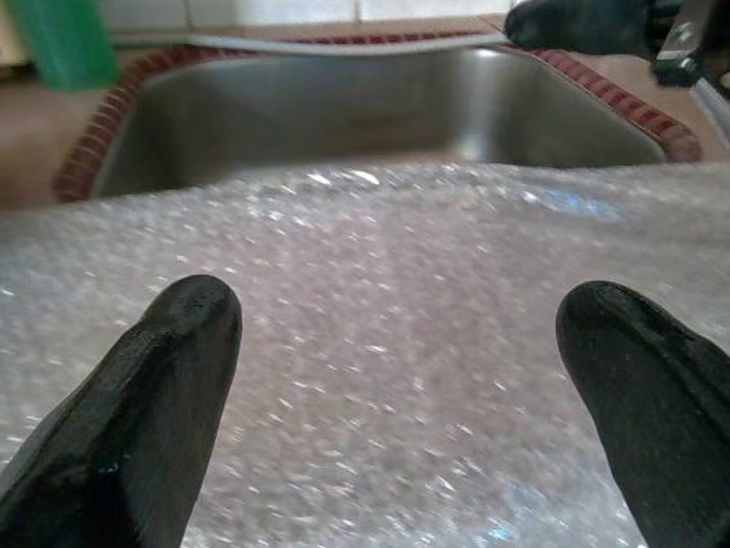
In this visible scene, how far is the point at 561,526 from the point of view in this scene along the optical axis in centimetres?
14.5

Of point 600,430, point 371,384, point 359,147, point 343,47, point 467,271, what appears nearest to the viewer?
point 600,430

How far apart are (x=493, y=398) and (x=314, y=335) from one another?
2.53 inches

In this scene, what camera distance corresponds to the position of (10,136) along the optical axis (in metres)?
0.34

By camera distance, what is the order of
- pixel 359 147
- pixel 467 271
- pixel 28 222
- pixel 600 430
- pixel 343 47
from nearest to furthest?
pixel 600 430, pixel 467 271, pixel 28 222, pixel 343 47, pixel 359 147

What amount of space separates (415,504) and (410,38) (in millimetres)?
498

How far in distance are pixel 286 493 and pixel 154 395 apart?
87mm

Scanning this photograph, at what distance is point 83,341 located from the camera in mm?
180

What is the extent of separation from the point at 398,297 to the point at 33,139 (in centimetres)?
29.5

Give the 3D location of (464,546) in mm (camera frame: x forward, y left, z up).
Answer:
(141, -28, -76)

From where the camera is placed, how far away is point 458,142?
585 millimetres

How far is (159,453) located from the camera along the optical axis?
0.07 meters

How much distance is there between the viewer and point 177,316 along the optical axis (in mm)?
82

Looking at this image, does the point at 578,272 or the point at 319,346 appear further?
the point at 578,272

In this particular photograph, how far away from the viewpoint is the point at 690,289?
0.648ft

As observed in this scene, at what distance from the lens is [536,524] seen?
0.473ft

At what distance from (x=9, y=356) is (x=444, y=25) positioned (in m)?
0.54

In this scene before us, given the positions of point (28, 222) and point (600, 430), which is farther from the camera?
point (28, 222)

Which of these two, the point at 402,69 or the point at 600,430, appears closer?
the point at 600,430

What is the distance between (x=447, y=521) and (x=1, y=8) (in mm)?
450

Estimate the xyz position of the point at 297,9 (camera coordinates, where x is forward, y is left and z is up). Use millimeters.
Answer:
(559, 74, 294)

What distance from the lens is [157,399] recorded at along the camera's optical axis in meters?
0.07

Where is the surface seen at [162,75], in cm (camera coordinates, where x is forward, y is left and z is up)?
(46.9, 18.8, 18.4)
